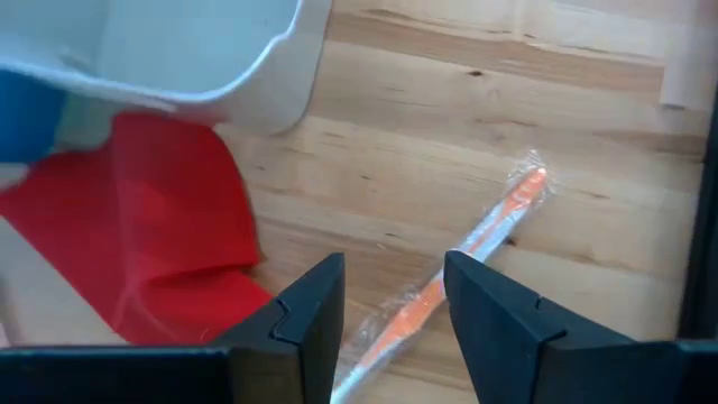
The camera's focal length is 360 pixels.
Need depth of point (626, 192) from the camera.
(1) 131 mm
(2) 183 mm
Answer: 2
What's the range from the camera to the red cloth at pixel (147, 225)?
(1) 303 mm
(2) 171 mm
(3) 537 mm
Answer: 2
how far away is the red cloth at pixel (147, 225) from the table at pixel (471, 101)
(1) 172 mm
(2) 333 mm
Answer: 1
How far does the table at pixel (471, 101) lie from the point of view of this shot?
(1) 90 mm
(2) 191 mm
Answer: 2
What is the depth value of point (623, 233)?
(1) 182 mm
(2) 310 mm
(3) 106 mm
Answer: 1
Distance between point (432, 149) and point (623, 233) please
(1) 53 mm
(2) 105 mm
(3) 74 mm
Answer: 2
